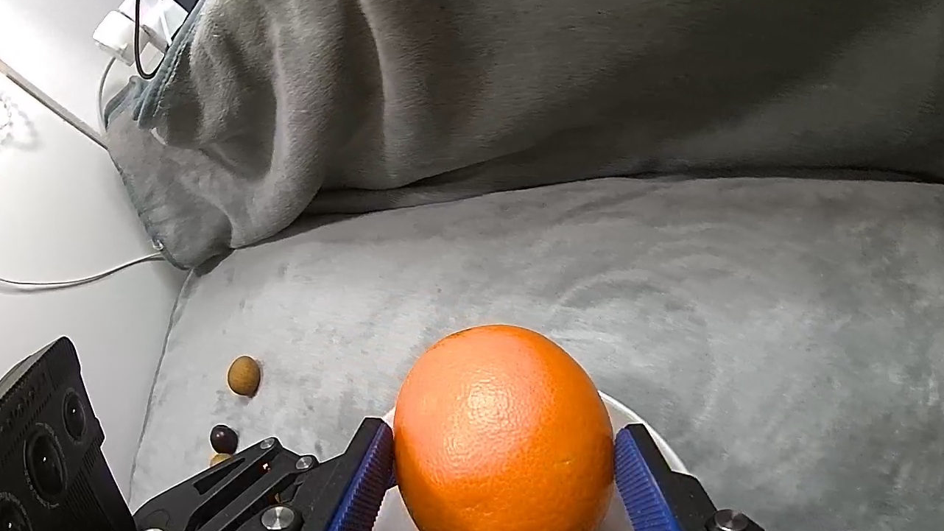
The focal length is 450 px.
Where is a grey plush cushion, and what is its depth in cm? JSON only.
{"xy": [864, 356], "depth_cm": 14.0}
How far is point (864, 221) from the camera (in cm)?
15.6
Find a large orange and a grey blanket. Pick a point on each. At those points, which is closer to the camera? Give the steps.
Large orange: pixel (501, 426), depth ~ 10.5 cm
Grey blanket: pixel (451, 23), depth ~ 15.6 cm
Comparison: 10.5 < 15.6
Closer: large orange
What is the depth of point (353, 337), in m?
0.28
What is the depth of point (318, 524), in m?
0.07
